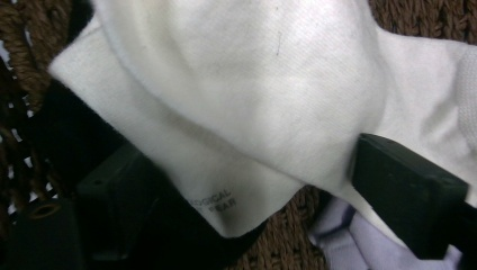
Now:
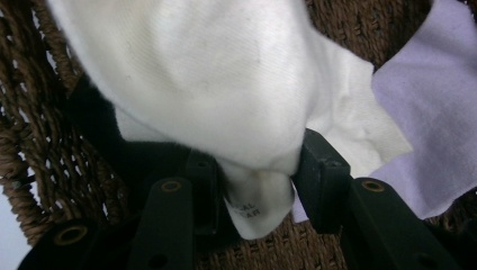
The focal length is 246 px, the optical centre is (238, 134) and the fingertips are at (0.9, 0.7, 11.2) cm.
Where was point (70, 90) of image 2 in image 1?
[31, 94]
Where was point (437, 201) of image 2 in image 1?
out of view
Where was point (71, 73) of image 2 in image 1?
[32, 70]
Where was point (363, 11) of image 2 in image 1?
[452, 4]
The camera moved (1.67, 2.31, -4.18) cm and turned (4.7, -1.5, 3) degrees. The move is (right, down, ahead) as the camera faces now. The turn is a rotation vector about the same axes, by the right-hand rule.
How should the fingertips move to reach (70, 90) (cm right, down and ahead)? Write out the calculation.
Same point in image 1: (31, 94)
Lens distortion: small
Without the rotation = (31, 94) rotated by (-4.7, 1.5, -3) degrees = (42, 125)
Shift in y = 125 - 90 = 35 px
Pixels from centre = 125 - 134 = -9 px
Depth = (focal length * move down - pixels from centre * move ahead) / shift = (246 * 2.31 - (-9) * (-4.18)) / 35 = (568.26 - 37.62) / 35 = 530.64 / 35 = 15.2 cm
Right of the camera = (x - centre x) * depth / focal length = (70 - 238) * 15.2 / 246 = -10.4 cm
Down from the camera = (y - centre y) * depth / focal length = (90 - 134) * 15.2 / 246 = -2.7 cm
Offset = (right, down, depth) - fingertips = (-10.4, -2.7, 15.2) - (0.9, 0.7, 11.2) = (-11.3, -3.4, 4.0) cm
Between the fingers? no
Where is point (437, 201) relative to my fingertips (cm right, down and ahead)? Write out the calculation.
Same point in image 1: out of view, so can't triangulate
Estimated depth ~ 14.5 cm
Right of the camera ~ 11.9 cm
Down from the camera ~ 4.0 cm
Offset = (right, down, depth) - fingertips = (11.9, 4.0, 14.5) - (0.9, 0.7, 11.2) = (11.0, 3.3, 3.3) cm
Between the fingers? no
